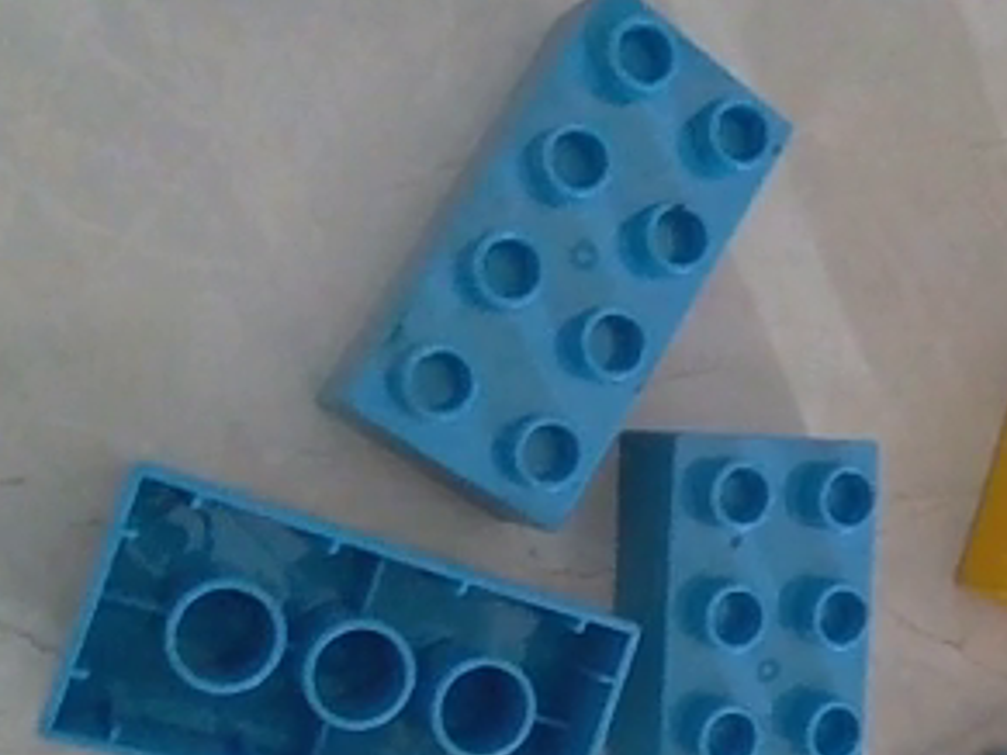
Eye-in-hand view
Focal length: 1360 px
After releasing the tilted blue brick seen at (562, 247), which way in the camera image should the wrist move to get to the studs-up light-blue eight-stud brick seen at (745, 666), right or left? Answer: right
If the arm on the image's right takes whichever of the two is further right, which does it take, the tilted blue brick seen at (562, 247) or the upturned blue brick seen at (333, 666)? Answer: the tilted blue brick
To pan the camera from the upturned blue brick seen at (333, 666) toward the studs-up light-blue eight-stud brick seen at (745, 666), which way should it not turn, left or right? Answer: left
